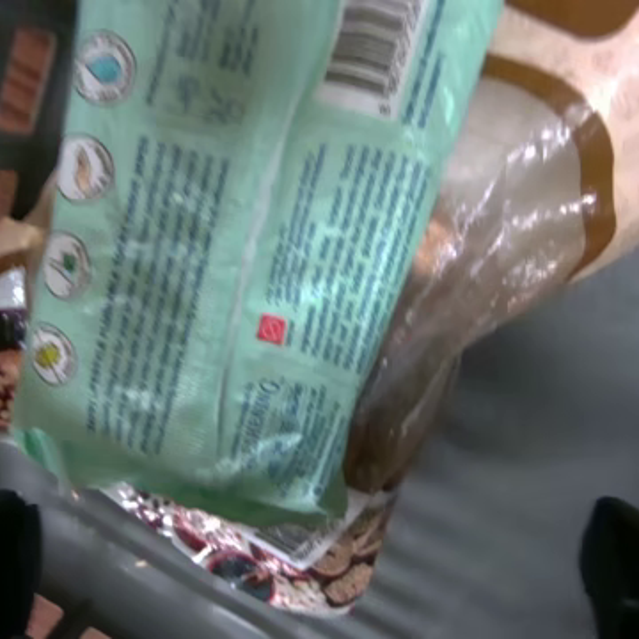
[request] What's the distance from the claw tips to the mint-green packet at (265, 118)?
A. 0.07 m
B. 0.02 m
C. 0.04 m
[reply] A.
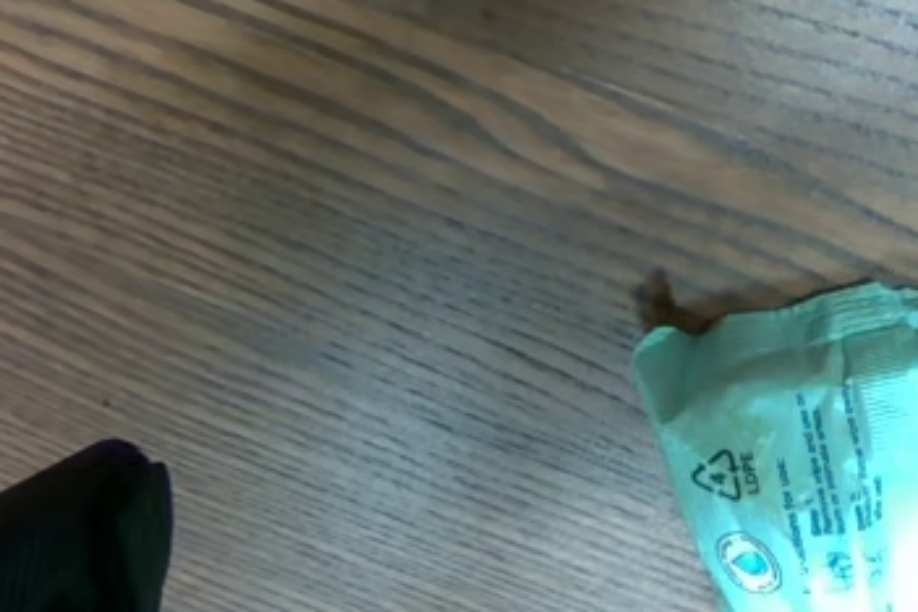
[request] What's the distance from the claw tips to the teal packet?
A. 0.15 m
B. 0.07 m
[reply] B.
